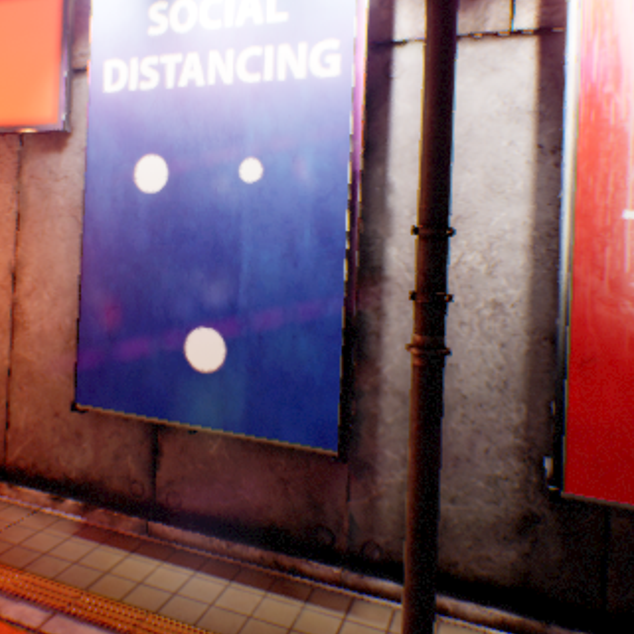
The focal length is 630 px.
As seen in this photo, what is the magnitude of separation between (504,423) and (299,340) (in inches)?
71.7

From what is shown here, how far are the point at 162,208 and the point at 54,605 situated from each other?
3423 mm

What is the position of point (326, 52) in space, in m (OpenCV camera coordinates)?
(0.07, -2.21, 5.07)

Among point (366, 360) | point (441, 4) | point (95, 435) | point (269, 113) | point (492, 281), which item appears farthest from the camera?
point (95, 435)

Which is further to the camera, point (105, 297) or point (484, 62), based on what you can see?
point (105, 297)

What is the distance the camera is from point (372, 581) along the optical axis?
19.7 ft

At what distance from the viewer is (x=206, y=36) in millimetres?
5330

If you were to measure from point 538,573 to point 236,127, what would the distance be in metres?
4.43

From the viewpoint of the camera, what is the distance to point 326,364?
210 inches

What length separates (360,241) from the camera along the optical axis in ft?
19.2

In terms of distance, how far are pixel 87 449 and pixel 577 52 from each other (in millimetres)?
5935

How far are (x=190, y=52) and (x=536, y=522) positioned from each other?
4.94 metres

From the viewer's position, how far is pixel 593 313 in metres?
4.79

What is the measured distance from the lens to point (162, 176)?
5582mm

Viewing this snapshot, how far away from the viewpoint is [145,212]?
566 cm

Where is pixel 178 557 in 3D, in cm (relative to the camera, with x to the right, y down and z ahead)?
(-135, 224, 622)

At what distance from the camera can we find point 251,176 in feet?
17.6

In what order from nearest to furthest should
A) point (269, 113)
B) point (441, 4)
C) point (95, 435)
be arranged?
point (441, 4), point (269, 113), point (95, 435)

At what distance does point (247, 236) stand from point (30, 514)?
3.96 metres

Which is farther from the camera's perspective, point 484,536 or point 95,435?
point 95,435

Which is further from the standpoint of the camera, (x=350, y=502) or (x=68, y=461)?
(x=68, y=461)

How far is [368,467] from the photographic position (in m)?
6.05

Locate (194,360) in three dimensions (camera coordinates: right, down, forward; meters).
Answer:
(-1.12, 0.37, 5.67)
